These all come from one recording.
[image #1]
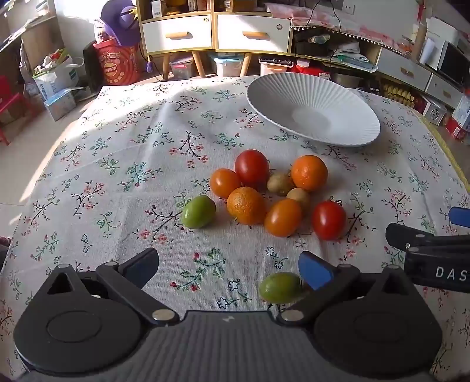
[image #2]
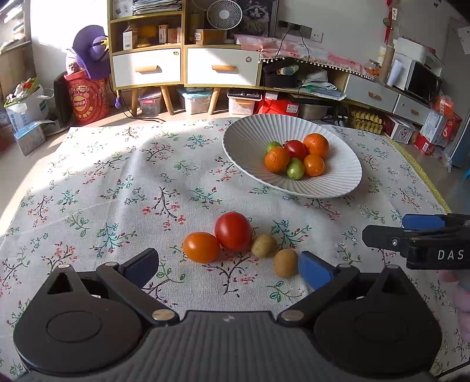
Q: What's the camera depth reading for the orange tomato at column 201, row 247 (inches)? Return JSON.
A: {"estimate_in": 7}
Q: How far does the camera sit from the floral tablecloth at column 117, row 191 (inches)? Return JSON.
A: {"estimate_in": 10}
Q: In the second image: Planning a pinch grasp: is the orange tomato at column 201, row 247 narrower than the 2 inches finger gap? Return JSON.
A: {"estimate": true}
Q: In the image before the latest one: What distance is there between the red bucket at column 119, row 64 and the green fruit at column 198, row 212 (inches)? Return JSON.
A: {"estimate_in": 48}
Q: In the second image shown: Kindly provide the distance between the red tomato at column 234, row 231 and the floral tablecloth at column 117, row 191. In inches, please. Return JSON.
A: {"estimate_in": 6}
